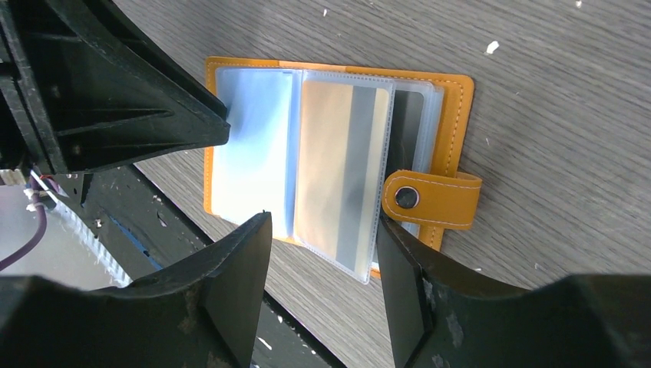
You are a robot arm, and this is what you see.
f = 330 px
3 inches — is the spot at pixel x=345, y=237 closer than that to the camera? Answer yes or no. no
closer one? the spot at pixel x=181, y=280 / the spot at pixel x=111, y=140 The spot at pixel x=181, y=280, it seems.
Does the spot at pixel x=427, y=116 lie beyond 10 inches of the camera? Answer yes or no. no
